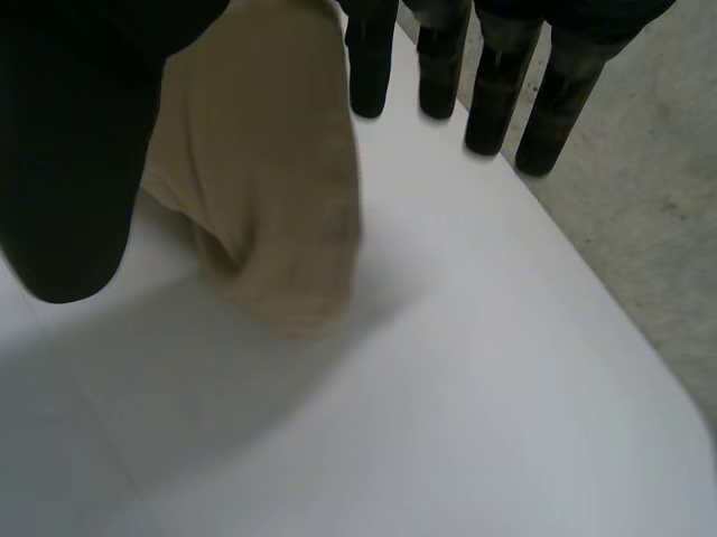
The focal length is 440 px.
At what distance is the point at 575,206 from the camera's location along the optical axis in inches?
21.30

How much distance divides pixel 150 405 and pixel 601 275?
550 mm

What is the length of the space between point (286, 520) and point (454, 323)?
6.42 inches

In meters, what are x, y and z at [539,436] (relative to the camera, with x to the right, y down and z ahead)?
(0.115, 0.107, 0.273)

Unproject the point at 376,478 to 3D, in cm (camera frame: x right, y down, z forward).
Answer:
(0.9, 8.8, 18.2)

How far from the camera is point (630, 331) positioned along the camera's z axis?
504 mm

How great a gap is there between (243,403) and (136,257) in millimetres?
68

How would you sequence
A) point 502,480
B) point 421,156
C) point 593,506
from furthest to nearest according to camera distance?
point 421,156
point 593,506
point 502,480

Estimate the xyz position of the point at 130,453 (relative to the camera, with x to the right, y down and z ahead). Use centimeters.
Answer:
(-6.7, 5.7, 13.1)

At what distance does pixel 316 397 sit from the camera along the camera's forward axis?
184 mm

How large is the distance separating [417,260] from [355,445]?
0.138 m

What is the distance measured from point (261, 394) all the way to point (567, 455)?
0.220 metres

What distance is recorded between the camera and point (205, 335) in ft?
0.548

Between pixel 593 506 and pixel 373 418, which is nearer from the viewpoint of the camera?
pixel 373 418

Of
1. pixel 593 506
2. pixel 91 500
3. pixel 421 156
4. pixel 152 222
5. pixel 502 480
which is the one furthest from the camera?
pixel 421 156

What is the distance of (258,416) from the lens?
163 mm

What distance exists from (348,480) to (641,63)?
0.522 meters

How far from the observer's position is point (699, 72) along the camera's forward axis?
0.443 meters

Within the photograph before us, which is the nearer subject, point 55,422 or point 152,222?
point 55,422

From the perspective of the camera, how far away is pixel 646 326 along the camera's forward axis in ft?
1.742

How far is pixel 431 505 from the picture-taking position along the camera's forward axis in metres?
0.192

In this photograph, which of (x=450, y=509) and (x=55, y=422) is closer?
(x=55, y=422)

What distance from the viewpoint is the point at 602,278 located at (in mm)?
545
